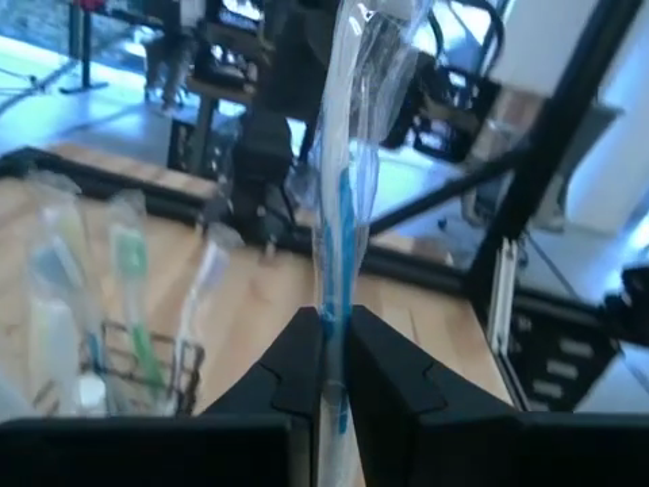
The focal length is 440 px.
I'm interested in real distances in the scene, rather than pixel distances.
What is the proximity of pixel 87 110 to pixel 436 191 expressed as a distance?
147.51 inches

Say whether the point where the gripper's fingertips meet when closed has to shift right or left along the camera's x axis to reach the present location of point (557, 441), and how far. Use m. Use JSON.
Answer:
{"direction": "right", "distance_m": 0.016}

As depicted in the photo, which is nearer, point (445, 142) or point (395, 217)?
point (445, 142)

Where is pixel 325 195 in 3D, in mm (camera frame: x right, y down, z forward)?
(0, -11, 99)

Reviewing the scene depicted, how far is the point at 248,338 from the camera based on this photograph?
45.7cm

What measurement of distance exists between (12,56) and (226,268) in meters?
4.90

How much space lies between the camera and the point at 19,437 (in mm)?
33

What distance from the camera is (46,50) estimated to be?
4.17 metres

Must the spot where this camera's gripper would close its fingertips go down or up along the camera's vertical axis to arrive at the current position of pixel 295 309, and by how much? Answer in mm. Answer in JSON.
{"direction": "down", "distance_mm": 59}

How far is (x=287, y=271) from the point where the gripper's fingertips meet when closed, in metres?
0.49

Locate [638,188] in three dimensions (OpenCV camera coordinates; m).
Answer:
(2.636, -0.460, 3.843)

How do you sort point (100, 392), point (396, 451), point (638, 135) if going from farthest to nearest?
1. point (638, 135)
2. point (100, 392)
3. point (396, 451)

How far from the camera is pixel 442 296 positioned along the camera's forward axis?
651mm

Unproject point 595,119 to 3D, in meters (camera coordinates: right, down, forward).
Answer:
(1.276, -0.584, 2.149)

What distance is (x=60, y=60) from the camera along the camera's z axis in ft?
13.67

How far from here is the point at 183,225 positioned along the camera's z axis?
0.64 metres

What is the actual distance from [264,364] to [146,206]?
24.43 inches

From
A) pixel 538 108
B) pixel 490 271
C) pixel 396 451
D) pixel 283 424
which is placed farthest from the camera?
pixel 490 271

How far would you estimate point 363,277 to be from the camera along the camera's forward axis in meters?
0.64

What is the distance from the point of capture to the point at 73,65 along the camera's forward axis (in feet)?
13.55

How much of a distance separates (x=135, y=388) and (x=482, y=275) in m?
0.51

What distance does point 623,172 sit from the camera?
378.4 centimetres

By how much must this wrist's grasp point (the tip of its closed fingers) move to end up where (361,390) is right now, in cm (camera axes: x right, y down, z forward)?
(0.4, 0.8, -2.7)

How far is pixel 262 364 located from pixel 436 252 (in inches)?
27.46

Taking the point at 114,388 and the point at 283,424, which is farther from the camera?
the point at 114,388

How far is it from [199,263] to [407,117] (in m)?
0.38

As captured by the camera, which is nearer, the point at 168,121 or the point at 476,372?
the point at 476,372
